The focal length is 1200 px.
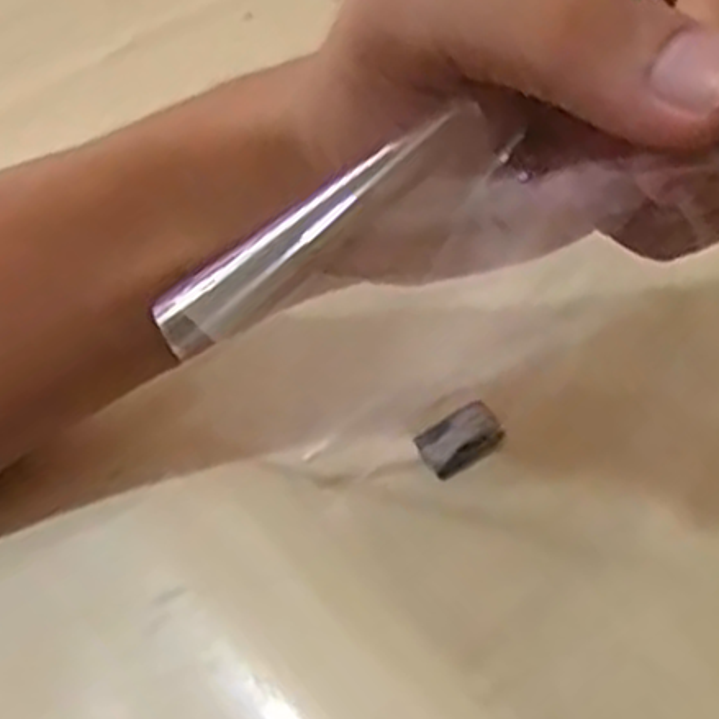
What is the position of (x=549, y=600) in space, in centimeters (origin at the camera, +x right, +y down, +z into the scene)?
(4.7, 6.0, 29.8)

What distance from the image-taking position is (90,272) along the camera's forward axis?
0.861 ft

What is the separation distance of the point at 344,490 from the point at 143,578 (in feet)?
0.181

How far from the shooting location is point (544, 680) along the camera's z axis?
288mm

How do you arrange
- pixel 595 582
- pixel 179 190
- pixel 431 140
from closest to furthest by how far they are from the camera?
pixel 431 140 < pixel 179 190 < pixel 595 582

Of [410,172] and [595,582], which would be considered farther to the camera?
[595,582]

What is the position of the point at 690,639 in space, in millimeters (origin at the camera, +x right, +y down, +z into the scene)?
(81, 68, 291)

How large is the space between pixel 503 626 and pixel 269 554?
0.202 feet

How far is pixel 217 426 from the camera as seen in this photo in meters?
0.321

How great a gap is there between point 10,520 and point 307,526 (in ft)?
0.253

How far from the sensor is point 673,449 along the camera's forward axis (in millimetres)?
315

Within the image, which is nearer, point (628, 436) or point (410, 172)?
point (410, 172)

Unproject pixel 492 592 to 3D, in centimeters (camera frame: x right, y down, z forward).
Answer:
(3.3, 5.8, 30.1)

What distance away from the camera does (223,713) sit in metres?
0.287

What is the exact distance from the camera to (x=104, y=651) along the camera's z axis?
29.5 cm

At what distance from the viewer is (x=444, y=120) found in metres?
0.201

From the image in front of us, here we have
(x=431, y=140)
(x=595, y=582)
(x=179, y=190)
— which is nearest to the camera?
(x=431, y=140)

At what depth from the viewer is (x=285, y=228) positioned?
0.204 meters

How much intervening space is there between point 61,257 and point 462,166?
0.327 ft

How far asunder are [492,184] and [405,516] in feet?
0.414

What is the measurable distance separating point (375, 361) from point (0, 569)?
0.110 meters

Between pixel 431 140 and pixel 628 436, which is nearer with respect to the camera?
pixel 431 140

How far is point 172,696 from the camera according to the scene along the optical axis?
289 mm
